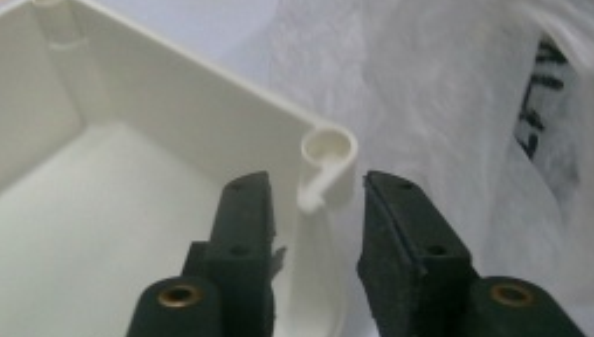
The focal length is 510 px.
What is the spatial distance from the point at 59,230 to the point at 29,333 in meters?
0.054

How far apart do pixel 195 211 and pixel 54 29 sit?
0.116m

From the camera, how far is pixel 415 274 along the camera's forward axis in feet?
0.256

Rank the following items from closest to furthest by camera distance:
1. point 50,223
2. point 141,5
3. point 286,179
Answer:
point 286,179 < point 50,223 < point 141,5

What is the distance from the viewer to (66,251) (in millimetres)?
242

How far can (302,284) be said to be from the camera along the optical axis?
188mm

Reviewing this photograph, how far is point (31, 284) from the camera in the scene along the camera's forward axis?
23.1cm

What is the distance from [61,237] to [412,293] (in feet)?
0.714

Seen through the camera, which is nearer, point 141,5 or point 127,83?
point 127,83

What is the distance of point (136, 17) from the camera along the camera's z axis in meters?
0.376

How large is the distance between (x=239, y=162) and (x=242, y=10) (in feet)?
0.600

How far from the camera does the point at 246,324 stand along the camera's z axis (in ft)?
0.254

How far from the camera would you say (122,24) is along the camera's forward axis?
0.742 feet

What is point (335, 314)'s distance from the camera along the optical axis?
7.23 inches

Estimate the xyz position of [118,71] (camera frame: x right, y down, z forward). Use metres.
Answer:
(-0.092, -0.050, 0.256)

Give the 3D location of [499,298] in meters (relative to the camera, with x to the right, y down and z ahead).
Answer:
(0.028, 0.018, 0.072)

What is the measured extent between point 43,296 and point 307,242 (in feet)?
0.459

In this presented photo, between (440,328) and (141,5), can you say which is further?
(141,5)

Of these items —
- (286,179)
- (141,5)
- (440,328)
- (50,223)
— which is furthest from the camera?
(141,5)

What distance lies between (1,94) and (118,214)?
8.4 centimetres

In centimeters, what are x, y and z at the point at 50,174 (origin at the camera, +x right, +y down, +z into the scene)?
(-13.7, 0.3, 27.4)

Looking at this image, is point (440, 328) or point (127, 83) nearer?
point (440, 328)

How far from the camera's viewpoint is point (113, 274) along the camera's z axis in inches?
9.20
